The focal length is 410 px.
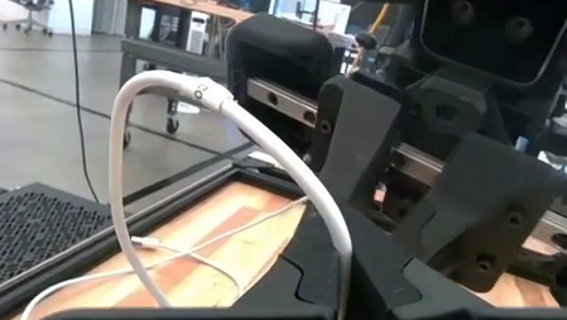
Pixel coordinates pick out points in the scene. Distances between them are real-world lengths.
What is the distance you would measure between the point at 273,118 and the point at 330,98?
4.5cm

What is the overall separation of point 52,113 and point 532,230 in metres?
3.409

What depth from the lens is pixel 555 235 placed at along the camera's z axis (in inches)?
5.29

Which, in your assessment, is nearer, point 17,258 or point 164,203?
point 164,203

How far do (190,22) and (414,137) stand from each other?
106.02 inches

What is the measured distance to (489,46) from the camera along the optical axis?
13.1 cm

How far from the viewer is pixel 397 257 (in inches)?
2.87

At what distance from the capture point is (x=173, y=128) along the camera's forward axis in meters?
3.178

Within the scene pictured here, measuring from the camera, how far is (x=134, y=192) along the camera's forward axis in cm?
215.0

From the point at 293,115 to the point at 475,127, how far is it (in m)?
0.074

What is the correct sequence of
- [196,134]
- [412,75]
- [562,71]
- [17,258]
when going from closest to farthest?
1. [562,71]
2. [412,75]
3. [17,258]
4. [196,134]

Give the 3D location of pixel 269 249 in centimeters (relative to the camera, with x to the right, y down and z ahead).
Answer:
(-1.7, 11.5, 52.6)

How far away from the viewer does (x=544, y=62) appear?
0.125m

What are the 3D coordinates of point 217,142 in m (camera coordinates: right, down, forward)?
(-0.505, -0.137, 3.182)

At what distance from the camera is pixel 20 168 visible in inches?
84.14

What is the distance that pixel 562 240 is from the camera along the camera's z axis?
0.440ft

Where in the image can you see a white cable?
(288,162)

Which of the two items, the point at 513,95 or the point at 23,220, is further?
the point at 23,220
